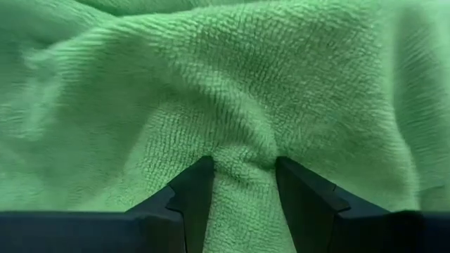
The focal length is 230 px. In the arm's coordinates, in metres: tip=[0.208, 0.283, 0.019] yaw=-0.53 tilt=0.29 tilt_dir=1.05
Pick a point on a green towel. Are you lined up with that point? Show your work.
Green towel: pixel (232, 83)
Spot straight below the gripper: (247, 168)
Error right in the image ≈ -0.007 m
Error up in the image ≈ 0.038 m
Image right, in the arm's axes = (cos(yaw), sin(yaw)) = (cos(-0.53), sin(-0.53)) = (0.863, -0.506)
Image up, in the arm's axes = (-sin(yaw), cos(yaw)) = (0.506, 0.863)
Move = error right × image right + error up × image up = -0.007 × (0.863, -0.506) + 0.038 × (0.506, 0.863) = (0.013, 0.036) m
Target = tip + move = (0.208, 0.283) + (0.013, 0.036) = (0.221, 0.319) m
Distance to move = √(0.013² + 0.036²) = 0.038 m
Lined up (within 0.02 m)? 0.038 ≥ 0.02, so no
